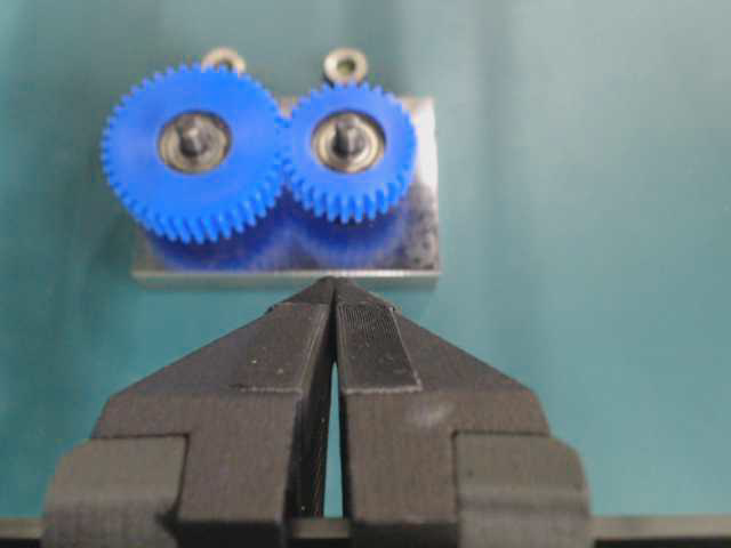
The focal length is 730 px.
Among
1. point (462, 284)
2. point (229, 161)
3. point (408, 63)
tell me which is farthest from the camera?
point (408, 63)

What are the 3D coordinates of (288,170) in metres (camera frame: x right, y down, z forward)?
(-0.026, -0.040, 0.294)

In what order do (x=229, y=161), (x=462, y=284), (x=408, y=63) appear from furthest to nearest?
1. (x=408, y=63)
2. (x=462, y=284)
3. (x=229, y=161)

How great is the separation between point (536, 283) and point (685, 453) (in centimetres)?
9.4

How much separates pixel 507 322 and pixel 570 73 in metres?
0.139

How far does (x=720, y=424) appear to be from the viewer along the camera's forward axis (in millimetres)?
305

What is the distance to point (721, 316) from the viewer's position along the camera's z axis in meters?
0.322

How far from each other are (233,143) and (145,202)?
0.139ft

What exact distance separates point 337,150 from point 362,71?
0.087 m

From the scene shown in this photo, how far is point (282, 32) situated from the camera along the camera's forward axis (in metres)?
0.381

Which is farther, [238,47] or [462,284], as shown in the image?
[238,47]

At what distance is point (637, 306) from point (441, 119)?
129 millimetres

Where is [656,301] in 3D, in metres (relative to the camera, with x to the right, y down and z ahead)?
(0.136, 0.015, 0.325)

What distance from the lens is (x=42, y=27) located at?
384 millimetres

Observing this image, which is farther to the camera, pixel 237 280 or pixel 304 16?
pixel 304 16

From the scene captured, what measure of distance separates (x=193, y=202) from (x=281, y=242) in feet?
0.166

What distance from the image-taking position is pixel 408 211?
32.8cm

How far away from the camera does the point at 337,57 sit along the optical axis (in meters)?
0.368

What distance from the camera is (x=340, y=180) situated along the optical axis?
29.1 centimetres

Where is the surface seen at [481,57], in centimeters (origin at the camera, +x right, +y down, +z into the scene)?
(6.7, -10.9, 37.5)

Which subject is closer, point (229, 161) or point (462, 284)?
point (229, 161)

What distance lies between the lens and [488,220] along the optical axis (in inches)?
13.40

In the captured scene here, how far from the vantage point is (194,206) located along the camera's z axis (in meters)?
0.285
